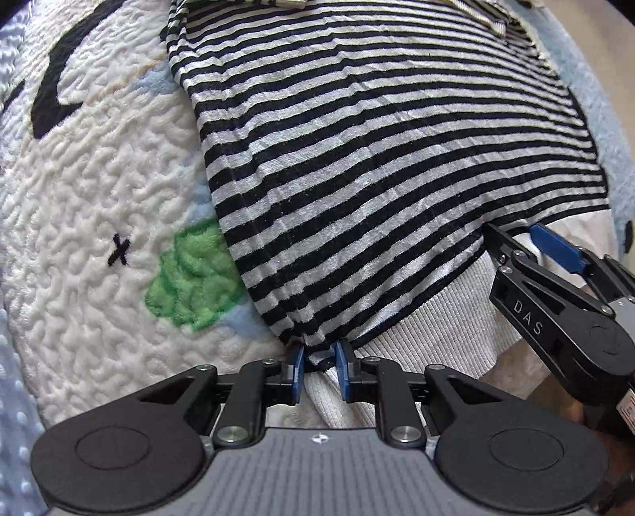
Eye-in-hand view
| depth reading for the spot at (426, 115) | 16.3 centimetres |
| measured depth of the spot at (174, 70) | 12.6 centimetres |
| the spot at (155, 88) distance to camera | 13.0 centimetres |
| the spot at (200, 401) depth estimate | 7.3 centimetres |
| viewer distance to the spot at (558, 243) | 14.8 centimetres |
